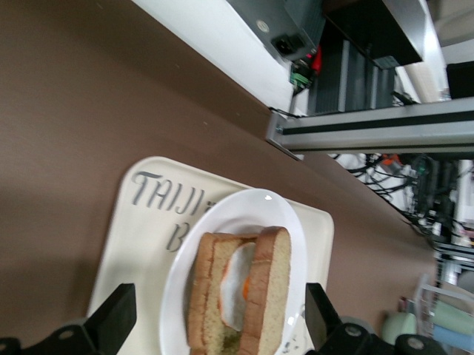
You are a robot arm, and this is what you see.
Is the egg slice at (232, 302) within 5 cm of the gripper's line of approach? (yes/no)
no
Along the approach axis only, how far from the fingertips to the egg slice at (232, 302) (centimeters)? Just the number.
12.2
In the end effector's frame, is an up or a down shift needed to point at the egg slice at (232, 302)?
down
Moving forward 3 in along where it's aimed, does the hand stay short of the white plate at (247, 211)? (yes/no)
yes
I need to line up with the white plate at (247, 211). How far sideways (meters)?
0.020 right
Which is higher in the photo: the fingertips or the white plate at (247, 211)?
the white plate at (247, 211)
